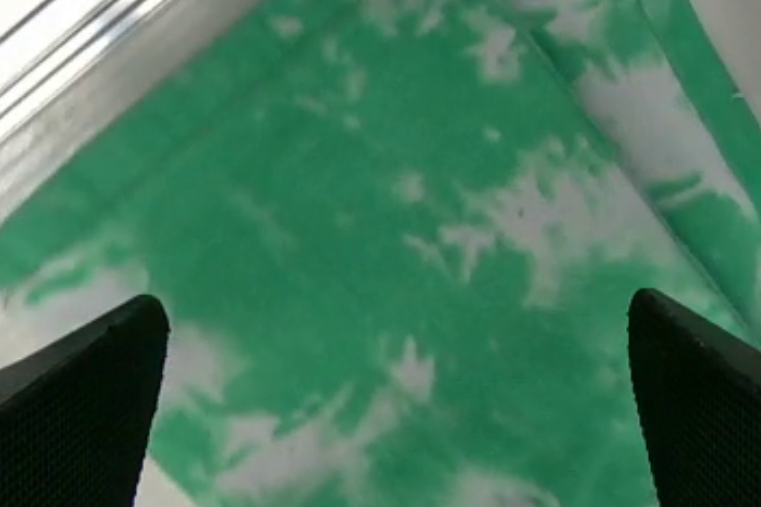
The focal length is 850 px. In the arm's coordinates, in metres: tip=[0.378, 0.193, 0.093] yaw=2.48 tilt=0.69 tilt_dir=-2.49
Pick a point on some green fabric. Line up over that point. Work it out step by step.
Green fabric: pixel (389, 235)
Spot straight below the gripper: (339, 227)
Gap right in the image ≈ 0.012 m
Gap up in the image ≈ -0.003 m
Image right, in the arm's axes = (cos(yaw), sin(yaw)) = (cos(2.48), sin(2.48)) = (-0.789, 0.614)
Image up, in the arm's axes = (-sin(yaw), cos(yaw)) = (-0.614, -0.789)
Move = gap right × image right + gap up × image up = 0.012 × (-0.789, 0.614) + (-0.003) × (-0.614, -0.789) = (-0.008, 0.010) m
Goal = tip + move = (0.378, 0.193) + (-0.008, 0.010) = (0.370, 0.203) m
Distance to move = √((-0.008)² + 0.010²) = 0.013 m
Already lined up (within 0.02 m)? 0.013 < 0.02, so yes
